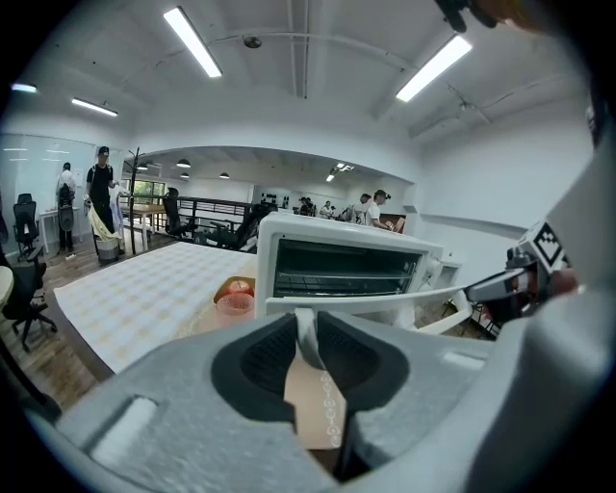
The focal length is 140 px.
Can you see whether the surface at (x=307, y=130) or the pink cup at pixel (x=233, y=305) is farther from the camera?
surface at (x=307, y=130)
Estimate the real-world distance between the pink cup at pixel (x=233, y=305) and the surface at (x=196, y=257). (in centimetres) Digits only.
53
Can you measure the surface at (x=284, y=168) to the surface at (x=307, y=130)? (in centimetres) Digits only.
214
Compare the depth of the surface at (x=227, y=306) and the surface at (x=181, y=176); which is closer to the camera?
surface at (x=227, y=306)
Which object has the greater depth, the surface at (x=284, y=168) or the surface at (x=380, y=167)?
surface at (x=284, y=168)
distance camera the surface at (x=196, y=257)
(in centimetres) Digits only.
61
Depth to the surface at (x=382, y=129), please. (in centimetres) Digits only.
239
